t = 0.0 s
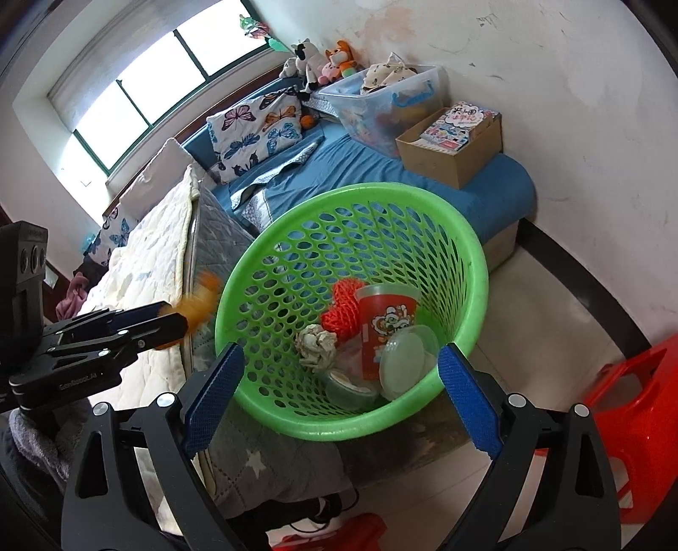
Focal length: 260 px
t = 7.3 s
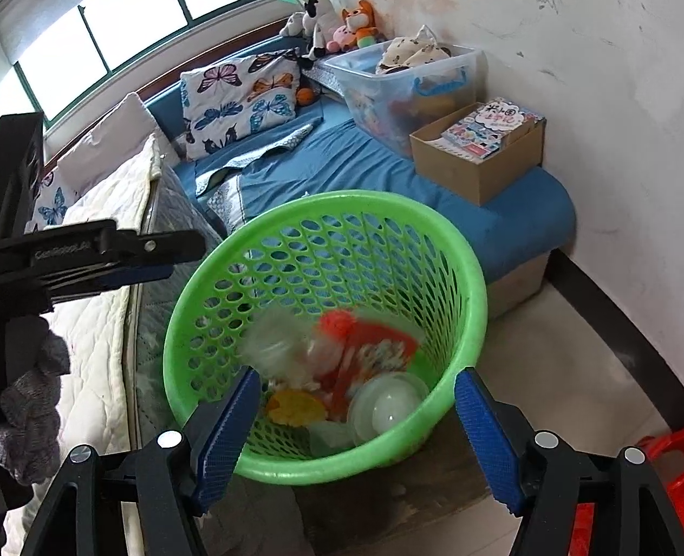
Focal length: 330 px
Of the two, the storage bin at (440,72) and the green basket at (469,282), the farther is the storage bin.
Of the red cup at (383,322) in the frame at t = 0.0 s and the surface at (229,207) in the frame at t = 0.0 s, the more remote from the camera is the surface at (229,207) in the frame at t = 0.0 s.
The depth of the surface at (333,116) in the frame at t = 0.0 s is 112.5 cm.
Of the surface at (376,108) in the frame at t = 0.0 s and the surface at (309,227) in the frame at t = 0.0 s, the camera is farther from the surface at (376,108) in the frame at t = 0.0 s.
